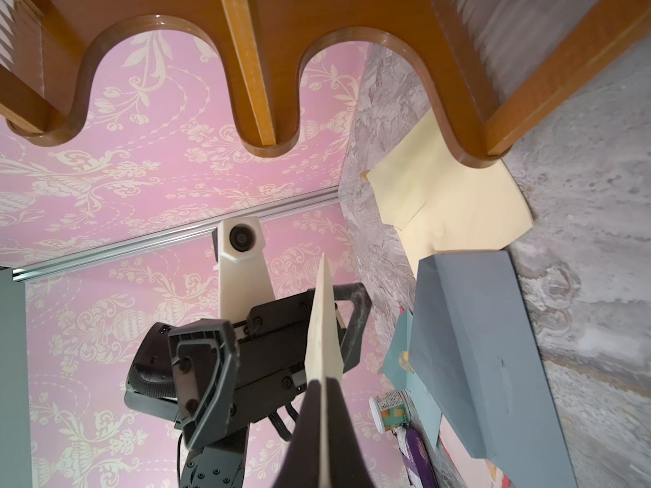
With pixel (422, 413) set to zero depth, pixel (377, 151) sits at -8.1 cm.
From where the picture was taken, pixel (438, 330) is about 32.5 cm away.
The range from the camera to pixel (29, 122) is 15.3 cm.
